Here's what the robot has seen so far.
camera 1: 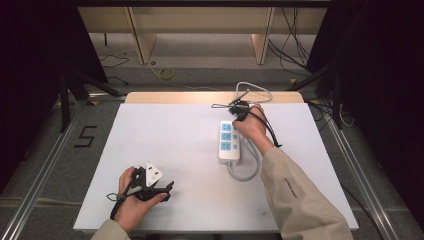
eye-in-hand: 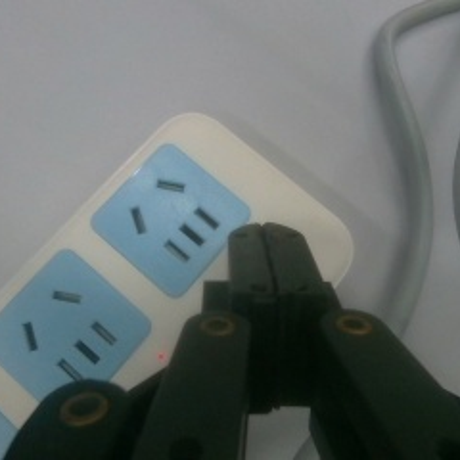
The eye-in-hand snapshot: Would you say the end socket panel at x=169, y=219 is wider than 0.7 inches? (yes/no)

Yes

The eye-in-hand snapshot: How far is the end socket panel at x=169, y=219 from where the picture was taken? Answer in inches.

4.7 inches

